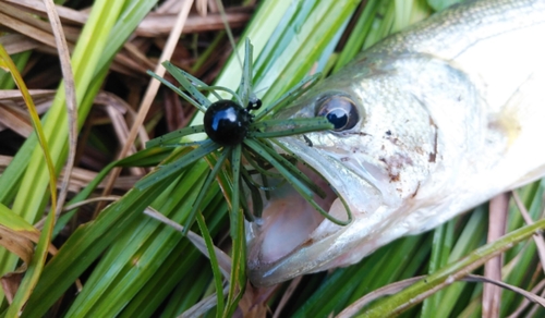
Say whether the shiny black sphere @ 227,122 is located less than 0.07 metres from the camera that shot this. Nope
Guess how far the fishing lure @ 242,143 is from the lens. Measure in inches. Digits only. 6.0
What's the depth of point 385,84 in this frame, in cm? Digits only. 21.9
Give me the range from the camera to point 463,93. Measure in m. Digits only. 0.228
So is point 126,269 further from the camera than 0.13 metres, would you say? Yep
